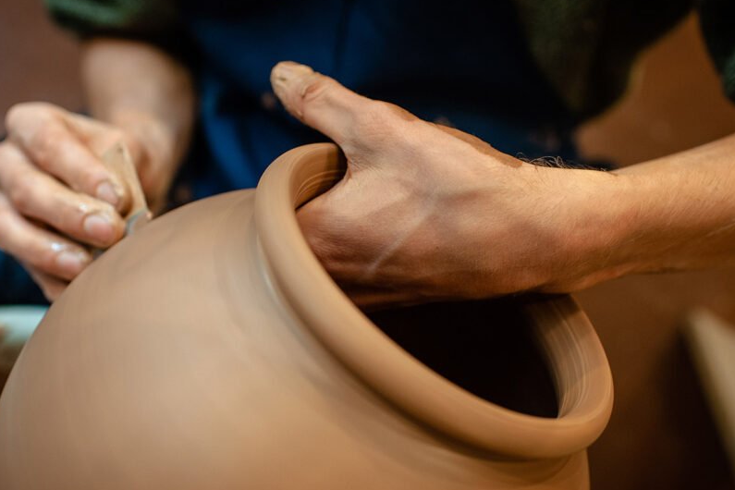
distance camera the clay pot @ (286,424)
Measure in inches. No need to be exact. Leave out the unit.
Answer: 17
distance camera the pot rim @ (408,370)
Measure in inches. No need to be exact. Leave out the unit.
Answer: 16
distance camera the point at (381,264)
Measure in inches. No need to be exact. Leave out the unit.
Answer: 20
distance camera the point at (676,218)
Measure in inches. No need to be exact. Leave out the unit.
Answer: 22
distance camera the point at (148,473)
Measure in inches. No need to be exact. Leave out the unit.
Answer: 17
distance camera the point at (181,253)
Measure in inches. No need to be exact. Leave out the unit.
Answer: 20
